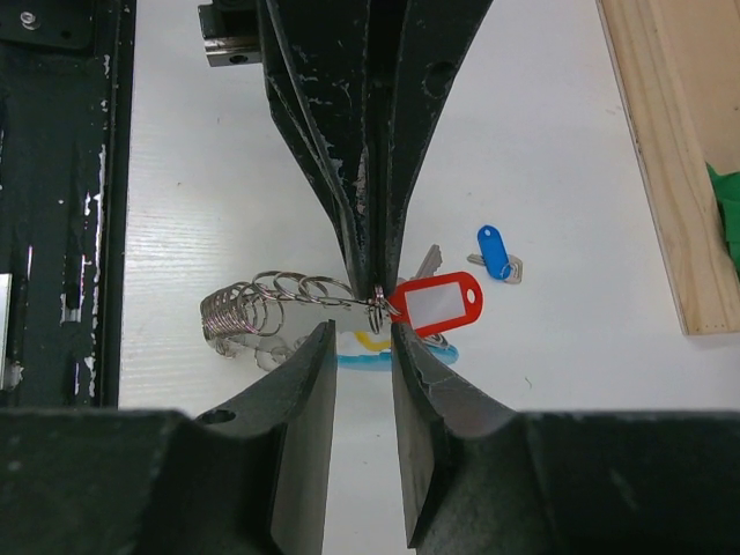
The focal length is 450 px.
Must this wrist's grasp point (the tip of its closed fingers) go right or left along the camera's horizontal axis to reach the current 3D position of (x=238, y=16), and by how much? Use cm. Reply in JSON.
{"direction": "left", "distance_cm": 3.9}

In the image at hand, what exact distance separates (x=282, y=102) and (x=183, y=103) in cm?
22.2

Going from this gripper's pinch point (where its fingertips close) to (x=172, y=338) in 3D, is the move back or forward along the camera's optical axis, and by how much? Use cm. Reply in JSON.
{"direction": "forward", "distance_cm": 15.0}

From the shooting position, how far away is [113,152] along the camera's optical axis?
31.1 cm

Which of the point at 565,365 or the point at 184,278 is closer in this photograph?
the point at 184,278

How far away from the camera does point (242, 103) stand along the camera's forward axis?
345 mm

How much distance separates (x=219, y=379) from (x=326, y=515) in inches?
4.65

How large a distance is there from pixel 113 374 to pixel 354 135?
0.254m

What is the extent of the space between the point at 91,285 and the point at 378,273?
0.231 m

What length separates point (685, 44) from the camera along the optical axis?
0.513 meters

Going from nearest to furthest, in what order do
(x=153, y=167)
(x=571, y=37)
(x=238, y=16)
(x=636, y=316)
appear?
(x=238, y=16)
(x=153, y=167)
(x=636, y=316)
(x=571, y=37)

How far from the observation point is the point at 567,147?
43.4cm

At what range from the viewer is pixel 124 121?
1.040 ft

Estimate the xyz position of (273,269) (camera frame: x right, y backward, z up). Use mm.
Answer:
(-69, -326, 7)

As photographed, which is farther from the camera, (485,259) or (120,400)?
(485,259)

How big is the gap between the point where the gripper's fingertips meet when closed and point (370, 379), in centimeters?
19.3

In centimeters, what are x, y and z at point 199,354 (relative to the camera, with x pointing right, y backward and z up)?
(-11.5, -30.3, -5.1)

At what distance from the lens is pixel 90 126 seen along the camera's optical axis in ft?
1.010

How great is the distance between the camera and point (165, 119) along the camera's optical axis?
1.068 ft

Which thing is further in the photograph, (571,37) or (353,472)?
(571,37)

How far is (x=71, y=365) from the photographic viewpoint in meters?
0.278

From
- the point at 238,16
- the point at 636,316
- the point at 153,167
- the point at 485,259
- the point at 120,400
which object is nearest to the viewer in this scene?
the point at 238,16

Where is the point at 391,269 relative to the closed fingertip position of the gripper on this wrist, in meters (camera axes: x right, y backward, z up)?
(0.009, 0.000, 0.020)

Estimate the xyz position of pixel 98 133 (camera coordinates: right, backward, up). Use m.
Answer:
(-0.187, -0.309, 0.101)

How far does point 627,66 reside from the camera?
459mm

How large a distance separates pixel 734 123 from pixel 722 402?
319 millimetres

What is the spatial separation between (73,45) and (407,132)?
0.312 meters
